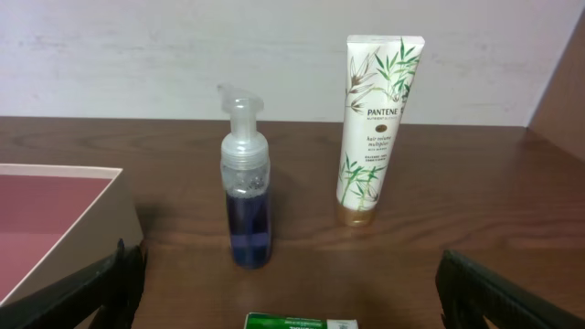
lens-to-spot at <447, 272> distance (inches): 3.5
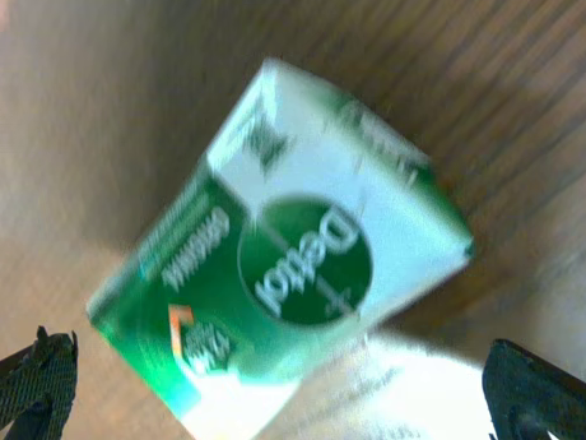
lens-to-spot at <153, 323> distance (inches): 4.0
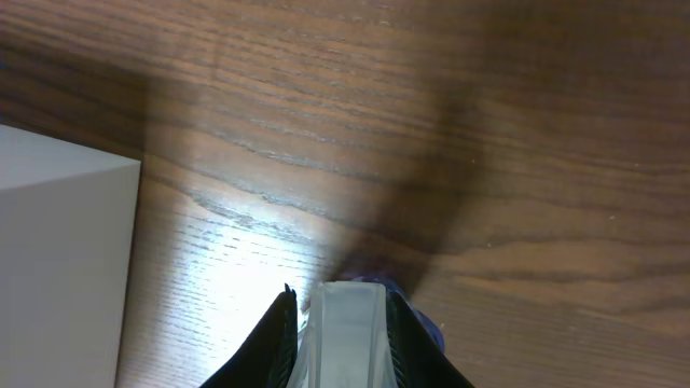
lens-to-spot at <497, 276> distance (inches): 8.4
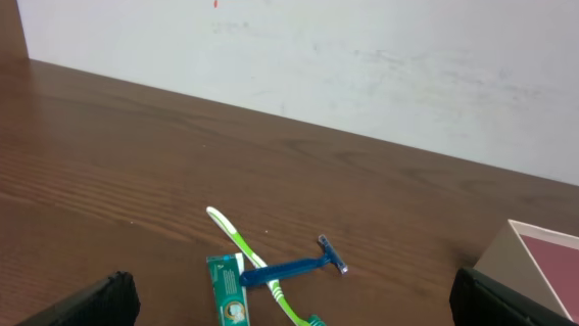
lens-to-spot at <81, 318> distance (inches): 2.7
